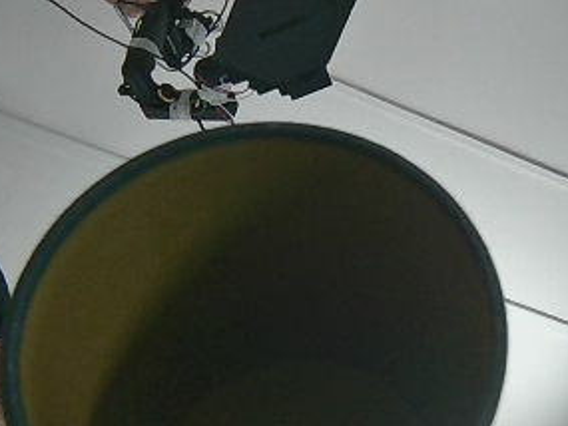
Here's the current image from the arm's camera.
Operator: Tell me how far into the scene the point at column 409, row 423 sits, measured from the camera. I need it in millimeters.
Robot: The point at column 409, row 423 sits about 197 mm away.
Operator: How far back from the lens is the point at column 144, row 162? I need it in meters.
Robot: About 0.162 m from the camera.
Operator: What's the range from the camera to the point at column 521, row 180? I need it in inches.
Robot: Looks like 100.0 in.
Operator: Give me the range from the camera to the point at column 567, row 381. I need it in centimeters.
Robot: The point at column 567, row 381 sits about 283.9 cm away.
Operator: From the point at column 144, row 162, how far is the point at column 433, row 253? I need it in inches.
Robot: My estimate is 2.1 in.
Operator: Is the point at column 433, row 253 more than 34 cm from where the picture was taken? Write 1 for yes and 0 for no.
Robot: 0
